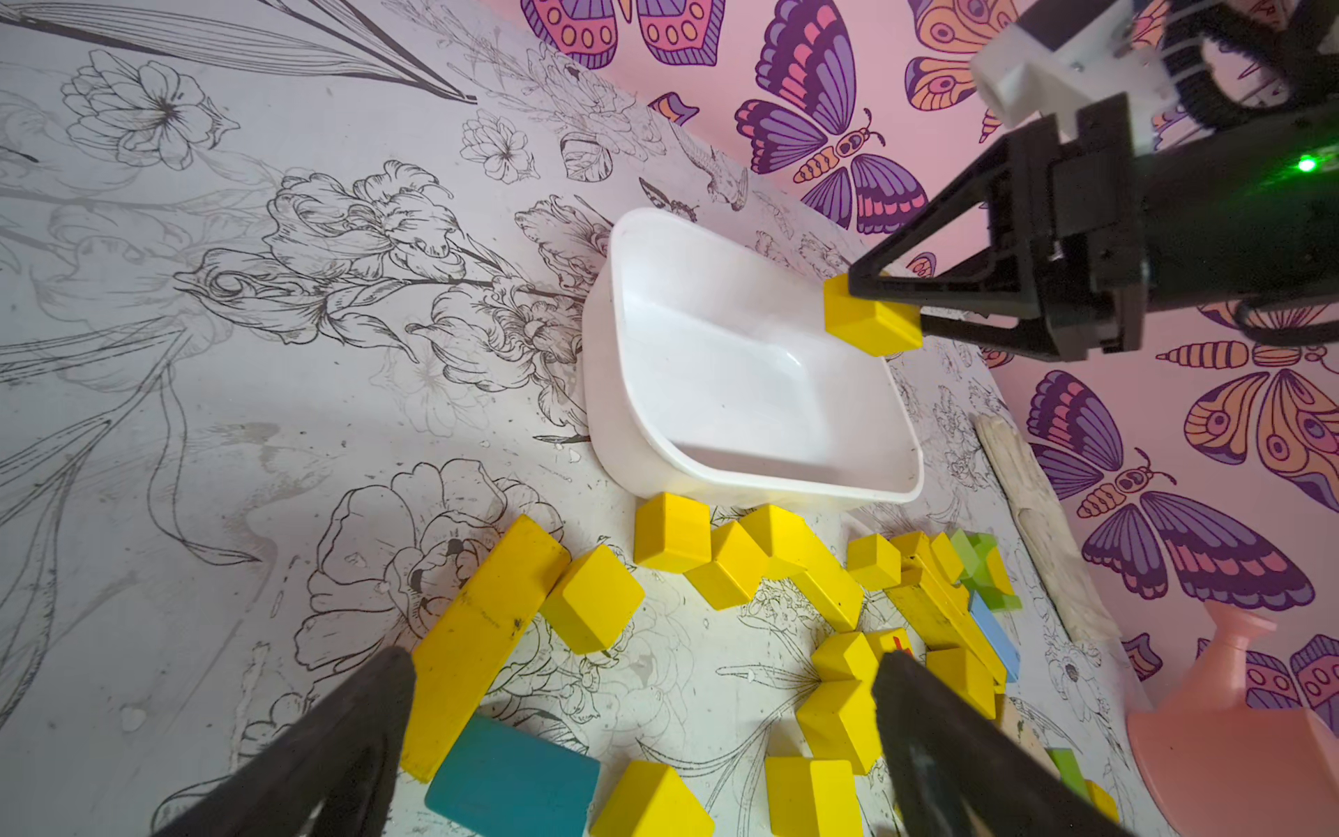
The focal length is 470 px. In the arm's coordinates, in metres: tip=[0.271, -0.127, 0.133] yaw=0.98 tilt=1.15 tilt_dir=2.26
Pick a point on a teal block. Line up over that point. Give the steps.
Teal block: pixel (513, 783)
Going straight down, the gripper lands at: (480, 710)
Gap right in the picture ≈ 0.011 m
Gap up in the picture ≈ -0.020 m
Picture right, in the arm's axes = (cos(yaw), sin(yaw)) = (cos(0.98), sin(0.98)) = (0.557, 0.830)
Picture up, in the arm's axes = (-sin(yaw), cos(yaw)) = (-0.830, 0.557)
Move = gap right × picture right + gap up × picture up = 0.011 × (0.557, 0.830) + (-0.020) × (-0.830, 0.557) = (0.023, -0.002) m
Target = tip + move = (0.271, -0.127) + (0.023, -0.002) = (0.294, -0.129) m
Length of the move = √(0.023² + (-0.002)²) = 0.023 m
Lined up to begin with (within 0.02 m)? 0.023 ≥ 0.02, so no
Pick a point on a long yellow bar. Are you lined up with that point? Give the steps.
Long yellow bar: pixel (479, 637)
Going straight down, the gripper lands at: (480, 710)
Gap right in the picture ≈ -0.007 m
Gap up in the picture ≈ 0.023 m
Picture right, in the arm's axes = (cos(yaw), sin(yaw)) = (cos(0.98), sin(0.98)) = (0.557, 0.830)
Picture up, in the arm's axes = (-sin(yaw), cos(yaw)) = (-0.830, 0.557)
Move = gap right × picture right + gap up × picture up = -0.007 × (0.557, 0.830) + 0.023 × (-0.830, 0.557) = (-0.023, 0.007) m
Target = tip + move = (0.271, -0.127) + (-0.023, 0.007) = (0.248, -0.120) m
Length of the move = √((-0.023)² + 0.007²) = 0.024 m
Lined up (within 0.02 m)? 0.024 ≥ 0.02, so no
